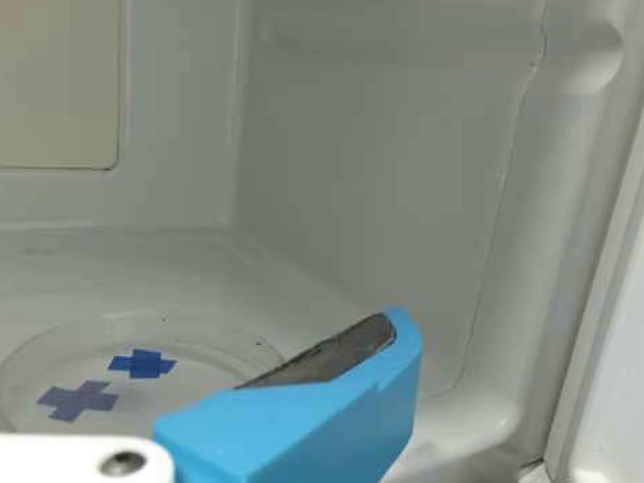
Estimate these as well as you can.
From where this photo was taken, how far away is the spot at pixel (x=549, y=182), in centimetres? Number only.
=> 21.4
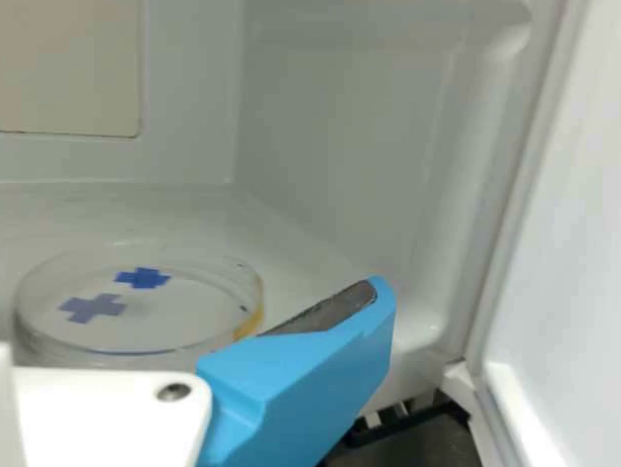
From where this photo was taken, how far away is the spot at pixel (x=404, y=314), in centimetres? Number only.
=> 22.7
